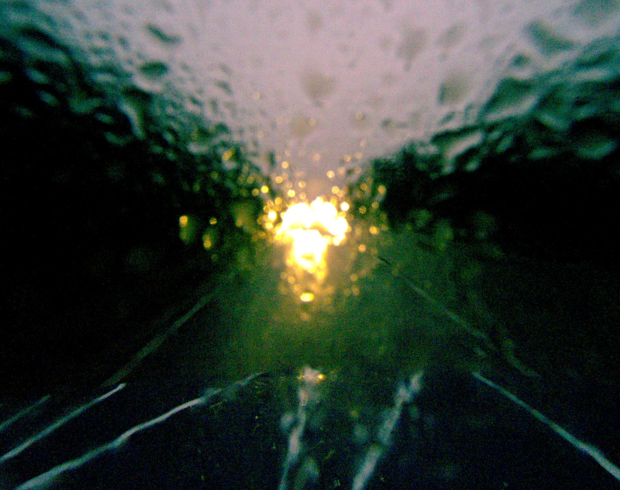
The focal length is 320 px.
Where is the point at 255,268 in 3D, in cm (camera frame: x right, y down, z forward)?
(-153, 65, 909)

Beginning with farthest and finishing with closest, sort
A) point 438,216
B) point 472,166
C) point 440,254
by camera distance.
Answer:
point 438,216, point 472,166, point 440,254

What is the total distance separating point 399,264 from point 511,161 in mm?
13920

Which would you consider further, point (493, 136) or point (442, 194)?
point (442, 194)

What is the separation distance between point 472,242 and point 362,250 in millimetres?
5274

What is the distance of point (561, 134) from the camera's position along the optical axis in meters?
14.4

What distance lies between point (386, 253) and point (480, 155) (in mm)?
13871

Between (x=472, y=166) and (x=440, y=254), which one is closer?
(x=440, y=254)

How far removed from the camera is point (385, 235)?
18.1 metres

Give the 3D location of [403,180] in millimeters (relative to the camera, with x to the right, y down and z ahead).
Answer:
(10764, -7462, 36215)

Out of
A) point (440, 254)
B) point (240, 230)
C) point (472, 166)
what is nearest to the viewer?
point (440, 254)

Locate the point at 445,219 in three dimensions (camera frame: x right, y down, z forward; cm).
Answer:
(966, -182, 2272)

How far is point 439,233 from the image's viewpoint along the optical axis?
18186mm

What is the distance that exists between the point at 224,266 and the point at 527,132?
55.5ft

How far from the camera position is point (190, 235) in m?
19.3

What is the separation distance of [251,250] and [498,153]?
58.6 ft

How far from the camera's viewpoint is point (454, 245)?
42.7 ft

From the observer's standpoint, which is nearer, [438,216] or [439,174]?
[438,216]

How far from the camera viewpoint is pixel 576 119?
13.4m

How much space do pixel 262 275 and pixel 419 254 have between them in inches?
222

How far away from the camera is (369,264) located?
9352 millimetres

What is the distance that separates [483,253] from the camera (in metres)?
10.5

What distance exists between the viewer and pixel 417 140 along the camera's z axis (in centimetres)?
3530
